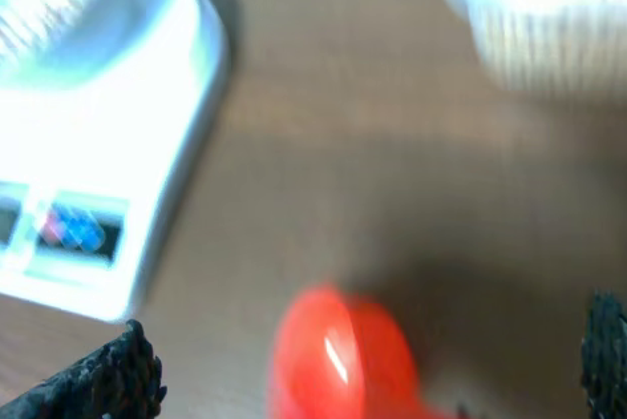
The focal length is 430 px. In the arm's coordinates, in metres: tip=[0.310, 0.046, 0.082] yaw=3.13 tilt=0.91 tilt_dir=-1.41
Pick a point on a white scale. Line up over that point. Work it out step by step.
White scale: at (56, 196)
Where the gripper would land: (404, 386)
Gap right in the image ≈ -0.190 m
Gap up in the image ≈ 0.096 m
Image right, in the arm's axes = (cos(yaw), sin(yaw)) = (cos(3.13), sin(3.13)) = (-1.000, 0.012)
Image up, in the arm's axes = (-sin(yaw), cos(yaw)) = (-0.012, -1.000)
Move = gap right * image right + gap up * image up = -0.190 * (-1.000, 0.012) + 0.096 * (-0.012, -1.000) = (0.189, -0.098) m
Target = tip + move = (0.310, 0.046) + (0.189, -0.098) = (0.499, -0.052) m
Distance to move = sqrt(0.189^2 + (-0.098)^2) = 0.213 m
Lined up before the move (within 0.02 m)? 0.213 >= 0.02, so no
